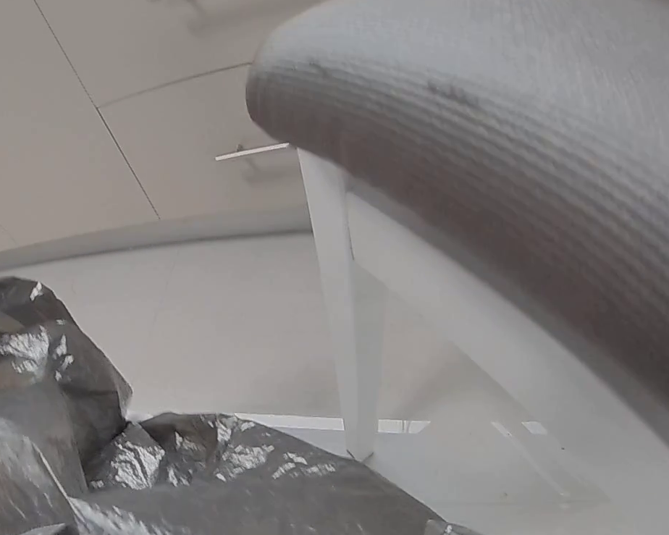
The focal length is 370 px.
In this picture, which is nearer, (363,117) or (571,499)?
(363,117)

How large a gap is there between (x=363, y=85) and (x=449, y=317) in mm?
86

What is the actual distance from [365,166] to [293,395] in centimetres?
44.8

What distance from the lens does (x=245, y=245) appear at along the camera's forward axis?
2.287ft

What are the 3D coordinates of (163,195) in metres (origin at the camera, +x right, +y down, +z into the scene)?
(-0.269, -0.124, 0.570)

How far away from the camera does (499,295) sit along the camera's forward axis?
0.355ft

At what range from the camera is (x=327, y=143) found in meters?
0.095

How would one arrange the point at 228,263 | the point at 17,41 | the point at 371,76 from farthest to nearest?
the point at 228,263
the point at 17,41
the point at 371,76

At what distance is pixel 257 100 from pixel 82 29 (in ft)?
1.466

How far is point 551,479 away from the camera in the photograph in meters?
0.389

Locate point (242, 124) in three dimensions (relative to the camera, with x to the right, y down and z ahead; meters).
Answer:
(-0.115, -0.195, 0.490)

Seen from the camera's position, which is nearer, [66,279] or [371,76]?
[371,76]

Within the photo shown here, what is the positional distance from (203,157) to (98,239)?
370 millimetres

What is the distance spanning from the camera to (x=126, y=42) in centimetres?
38.6

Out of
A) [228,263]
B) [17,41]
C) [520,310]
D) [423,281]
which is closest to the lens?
[520,310]

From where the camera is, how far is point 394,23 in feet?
0.263

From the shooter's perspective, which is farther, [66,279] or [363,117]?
[66,279]

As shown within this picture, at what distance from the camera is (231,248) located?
695 mm

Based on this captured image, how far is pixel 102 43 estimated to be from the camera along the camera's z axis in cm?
38.1

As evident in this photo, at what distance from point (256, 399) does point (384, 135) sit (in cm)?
47.1

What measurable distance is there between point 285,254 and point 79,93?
0.415 meters

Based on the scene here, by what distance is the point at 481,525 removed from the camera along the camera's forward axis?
36.3 cm

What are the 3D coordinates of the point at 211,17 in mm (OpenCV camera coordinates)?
(-121, -288, 380)
